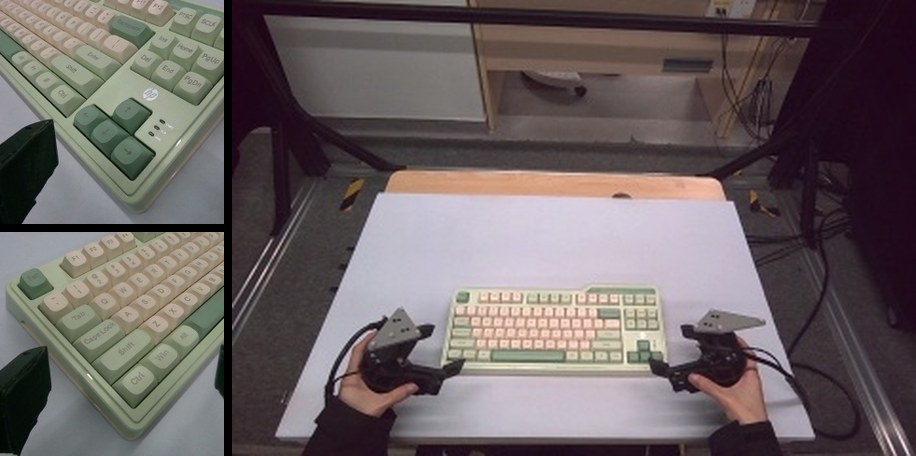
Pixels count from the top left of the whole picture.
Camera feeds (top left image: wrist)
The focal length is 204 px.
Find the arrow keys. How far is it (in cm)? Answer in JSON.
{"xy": [113, 130], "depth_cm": 11.8}
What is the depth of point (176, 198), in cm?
11.8
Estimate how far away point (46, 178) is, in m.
0.08
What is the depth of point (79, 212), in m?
0.12
